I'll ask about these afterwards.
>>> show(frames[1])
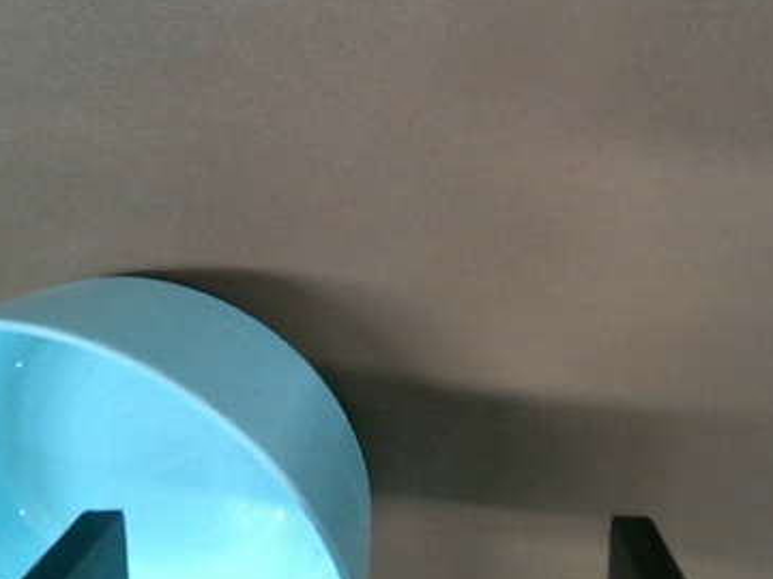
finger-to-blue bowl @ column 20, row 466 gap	99 mm.
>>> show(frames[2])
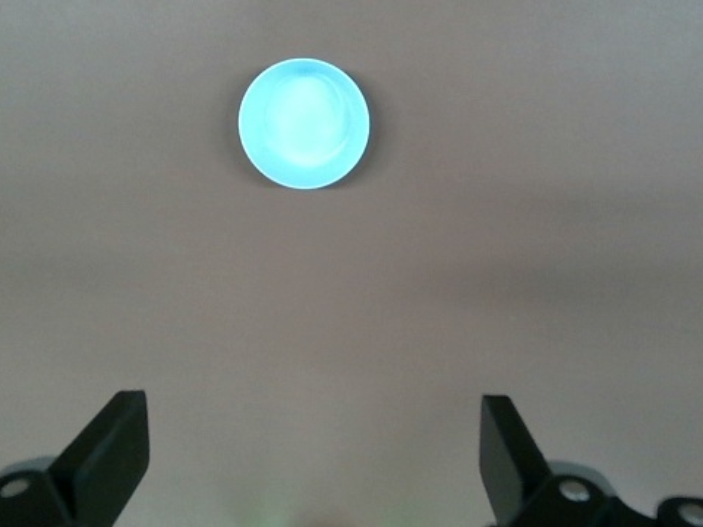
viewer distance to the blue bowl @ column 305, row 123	561 mm.
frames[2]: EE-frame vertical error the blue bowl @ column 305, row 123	Up 90 mm.
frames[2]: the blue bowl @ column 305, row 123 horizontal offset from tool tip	Left 36 mm.
